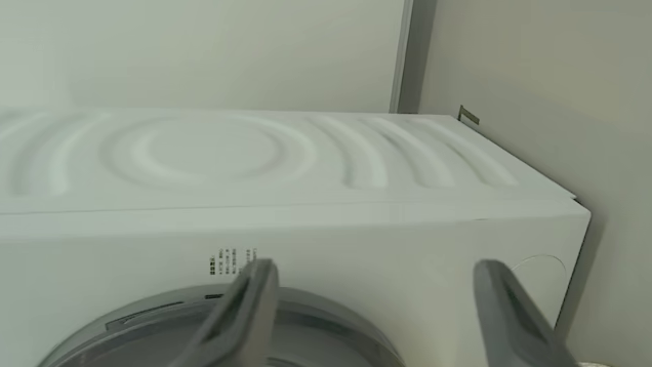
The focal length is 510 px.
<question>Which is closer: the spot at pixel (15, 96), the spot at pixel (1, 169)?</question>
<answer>spot at pixel (1, 169)</answer>
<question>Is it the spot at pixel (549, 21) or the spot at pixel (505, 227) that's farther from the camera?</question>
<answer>spot at pixel (549, 21)</answer>
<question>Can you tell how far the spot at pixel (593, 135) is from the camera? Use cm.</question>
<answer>65.1</answer>
